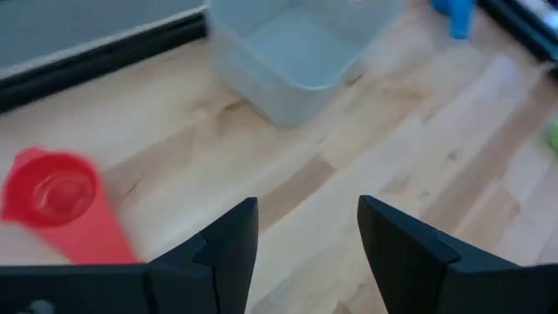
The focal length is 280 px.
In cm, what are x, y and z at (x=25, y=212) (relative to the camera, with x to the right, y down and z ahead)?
(-18.9, 3.9, 20.6)

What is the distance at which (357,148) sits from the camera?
1.073 ft

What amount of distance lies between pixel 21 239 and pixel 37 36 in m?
0.20

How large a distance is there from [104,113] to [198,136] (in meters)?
0.09

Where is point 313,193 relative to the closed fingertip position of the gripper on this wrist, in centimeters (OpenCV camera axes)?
(2.3, 1.5, 18.3)

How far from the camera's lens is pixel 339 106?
1.141 ft

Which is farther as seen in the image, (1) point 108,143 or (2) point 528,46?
(2) point 528,46

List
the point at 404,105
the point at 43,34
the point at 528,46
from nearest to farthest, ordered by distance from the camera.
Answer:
the point at 43,34, the point at 404,105, the point at 528,46

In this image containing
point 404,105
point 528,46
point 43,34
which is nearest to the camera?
point 43,34

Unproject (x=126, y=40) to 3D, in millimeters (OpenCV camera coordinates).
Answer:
(-166, -128, 301)

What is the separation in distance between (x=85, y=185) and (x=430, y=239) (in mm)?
256

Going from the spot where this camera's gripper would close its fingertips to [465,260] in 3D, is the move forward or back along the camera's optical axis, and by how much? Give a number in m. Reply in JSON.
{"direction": "back", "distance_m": 0.051}

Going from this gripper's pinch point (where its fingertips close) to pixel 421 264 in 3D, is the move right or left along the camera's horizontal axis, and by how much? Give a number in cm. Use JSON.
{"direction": "right", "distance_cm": 2.3}

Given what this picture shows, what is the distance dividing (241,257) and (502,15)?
2.177 ft

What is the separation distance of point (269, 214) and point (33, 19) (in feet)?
1.04

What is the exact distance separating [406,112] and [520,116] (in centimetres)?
20.0

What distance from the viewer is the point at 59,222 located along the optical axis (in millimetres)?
210

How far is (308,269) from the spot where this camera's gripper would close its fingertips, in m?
0.17

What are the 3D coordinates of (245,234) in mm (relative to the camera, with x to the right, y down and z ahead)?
(-11, 22, 82)

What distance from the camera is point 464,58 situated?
44.5 cm

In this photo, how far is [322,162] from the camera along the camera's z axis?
1.015 feet

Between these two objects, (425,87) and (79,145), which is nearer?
(79,145)

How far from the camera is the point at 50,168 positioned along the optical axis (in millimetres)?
219

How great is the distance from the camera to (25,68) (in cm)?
26.2

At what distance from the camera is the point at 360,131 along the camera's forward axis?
0.34 meters

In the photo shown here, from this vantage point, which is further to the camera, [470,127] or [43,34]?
[470,127]

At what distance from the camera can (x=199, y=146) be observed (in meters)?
0.28
